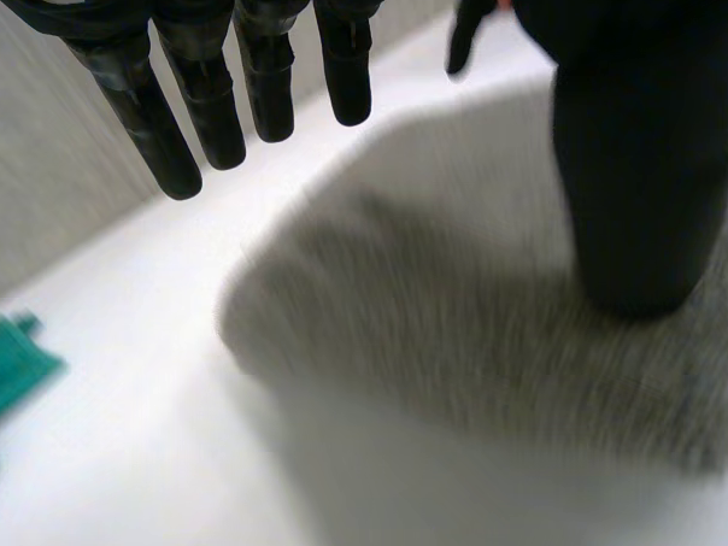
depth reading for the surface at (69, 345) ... 348 mm.
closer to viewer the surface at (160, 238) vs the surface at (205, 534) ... The surface at (205, 534).
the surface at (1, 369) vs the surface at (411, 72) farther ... The surface at (411, 72).
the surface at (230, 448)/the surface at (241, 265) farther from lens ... The surface at (241, 265).
